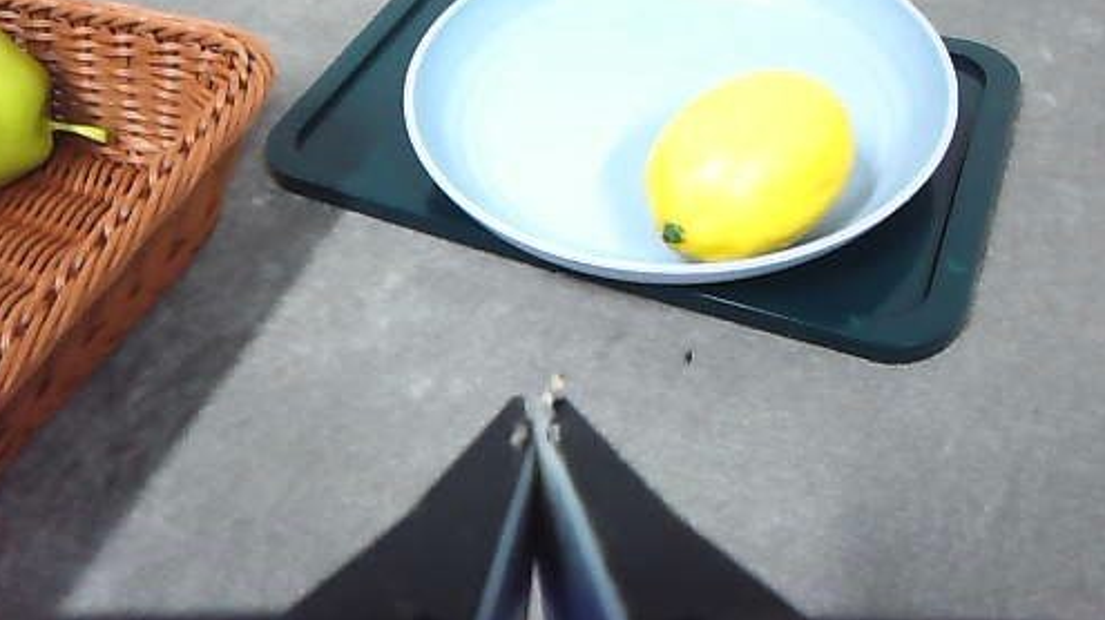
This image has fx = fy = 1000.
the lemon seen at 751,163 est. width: 0.067 m.
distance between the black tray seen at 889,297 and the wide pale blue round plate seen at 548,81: 0.159 m.
